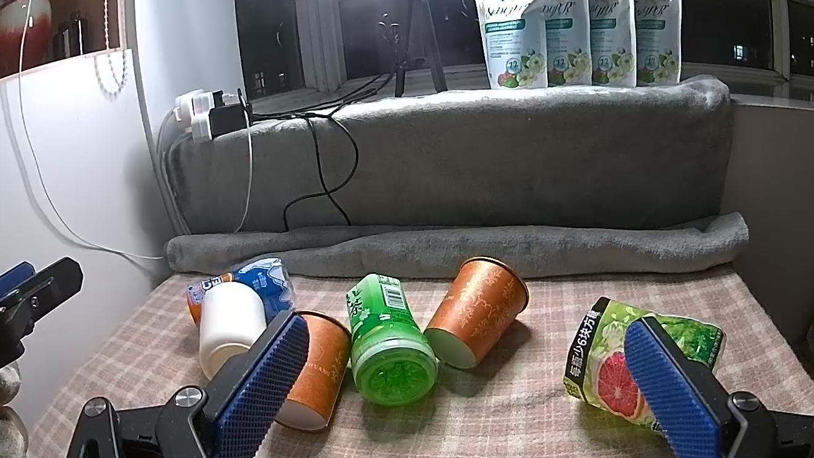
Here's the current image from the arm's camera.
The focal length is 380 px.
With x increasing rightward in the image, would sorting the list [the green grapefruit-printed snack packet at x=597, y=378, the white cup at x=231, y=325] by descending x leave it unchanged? yes
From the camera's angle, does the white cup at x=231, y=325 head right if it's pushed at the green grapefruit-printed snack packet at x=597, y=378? yes
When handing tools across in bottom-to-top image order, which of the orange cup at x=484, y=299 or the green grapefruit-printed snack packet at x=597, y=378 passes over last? the orange cup
